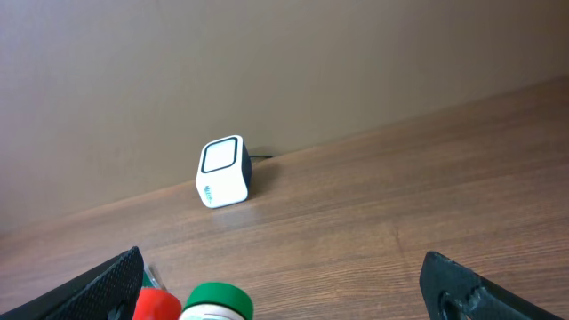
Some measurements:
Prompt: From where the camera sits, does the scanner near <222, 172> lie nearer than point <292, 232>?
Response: no

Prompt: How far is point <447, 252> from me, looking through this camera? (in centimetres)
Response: 29.4 centimetres

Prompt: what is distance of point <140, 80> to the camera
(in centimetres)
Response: 58.0 centimetres

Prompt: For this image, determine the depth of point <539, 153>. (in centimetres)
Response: 37.6 centimetres

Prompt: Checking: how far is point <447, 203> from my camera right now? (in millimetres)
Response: 354 millimetres

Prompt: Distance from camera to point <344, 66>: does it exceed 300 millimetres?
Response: yes

